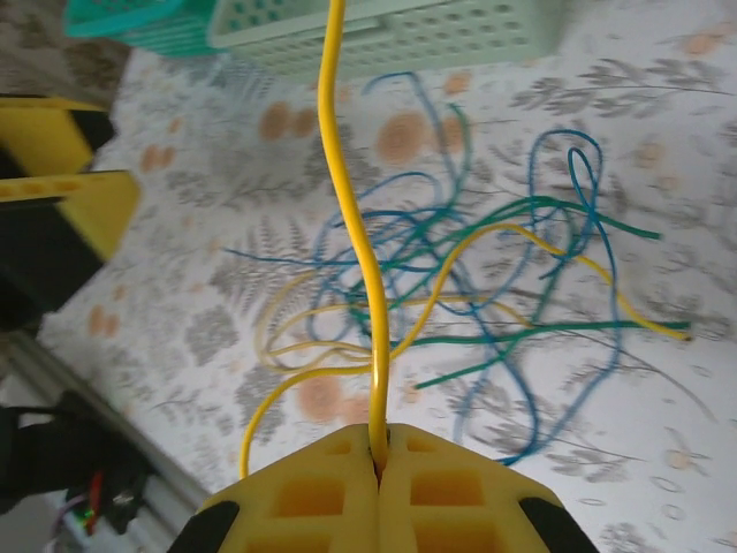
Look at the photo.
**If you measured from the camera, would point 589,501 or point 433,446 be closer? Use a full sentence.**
Of point 589,501 and point 433,446, the lower depth value goes to point 433,446.

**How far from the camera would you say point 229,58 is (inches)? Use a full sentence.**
Point 229,58 is at a depth of 18.9 inches.

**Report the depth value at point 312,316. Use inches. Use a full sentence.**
By my estimate, point 312,316 is 13.4 inches from the camera.

